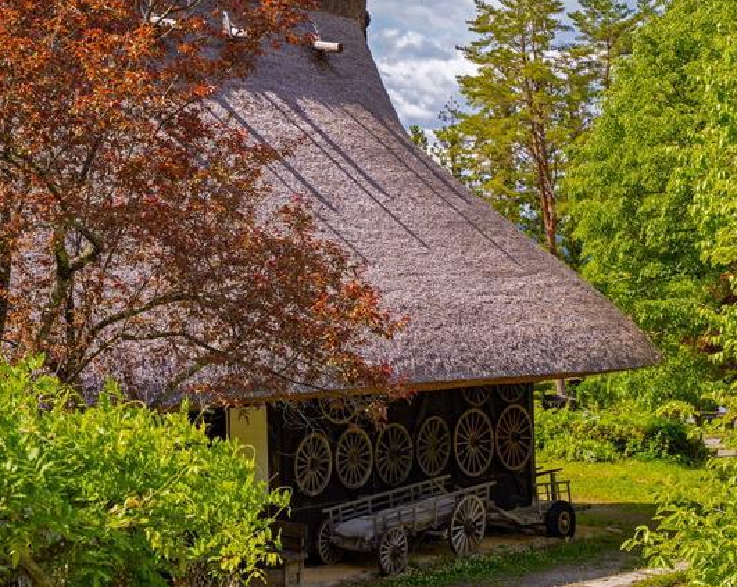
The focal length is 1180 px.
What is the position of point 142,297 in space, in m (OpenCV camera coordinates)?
(-2.13, 0.04, 11.12)

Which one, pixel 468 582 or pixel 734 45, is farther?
pixel 468 582

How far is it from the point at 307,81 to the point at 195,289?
34.0 ft

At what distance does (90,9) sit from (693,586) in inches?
235

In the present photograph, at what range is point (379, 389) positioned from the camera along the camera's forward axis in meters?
9.83

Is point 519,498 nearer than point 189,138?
No

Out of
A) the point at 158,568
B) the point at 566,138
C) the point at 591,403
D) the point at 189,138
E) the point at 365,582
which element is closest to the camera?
the point at 158,568

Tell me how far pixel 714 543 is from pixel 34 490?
18.1ft

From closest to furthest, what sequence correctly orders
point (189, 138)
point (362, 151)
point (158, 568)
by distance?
point (158, 568), point (189, 138), point (362, 151)

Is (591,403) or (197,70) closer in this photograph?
(197,70)

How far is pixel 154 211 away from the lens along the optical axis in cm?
842

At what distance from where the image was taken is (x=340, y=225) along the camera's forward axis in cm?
1543

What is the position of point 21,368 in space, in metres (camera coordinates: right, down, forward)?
(-1.24, 0.27, 4.24)

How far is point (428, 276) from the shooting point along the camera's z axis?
1548 cm

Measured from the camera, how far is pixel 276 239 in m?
9.25

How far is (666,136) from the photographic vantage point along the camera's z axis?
21.0 meters

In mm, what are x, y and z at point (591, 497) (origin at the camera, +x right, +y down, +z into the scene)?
(4016, 3666, 21183)

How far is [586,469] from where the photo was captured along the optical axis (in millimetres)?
24472

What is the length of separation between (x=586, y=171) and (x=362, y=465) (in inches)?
417

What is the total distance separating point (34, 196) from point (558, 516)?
1071 centimetres

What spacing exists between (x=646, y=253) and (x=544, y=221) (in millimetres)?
15932

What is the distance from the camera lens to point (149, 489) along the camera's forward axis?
14.1 ft

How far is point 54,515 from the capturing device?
152 inches
